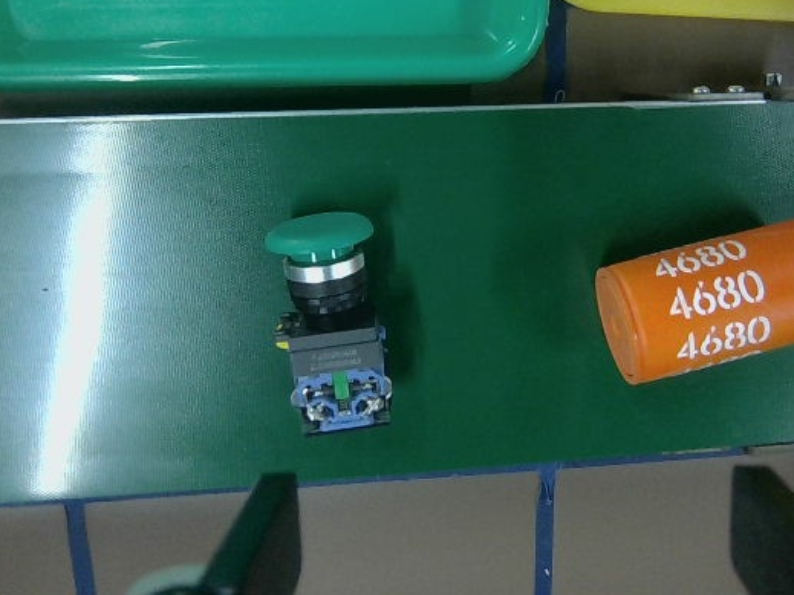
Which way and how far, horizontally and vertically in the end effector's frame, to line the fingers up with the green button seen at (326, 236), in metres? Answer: left: 0.059 m, up: 0.044 m
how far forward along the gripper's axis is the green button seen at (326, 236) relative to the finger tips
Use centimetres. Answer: approximately 10.0 cm
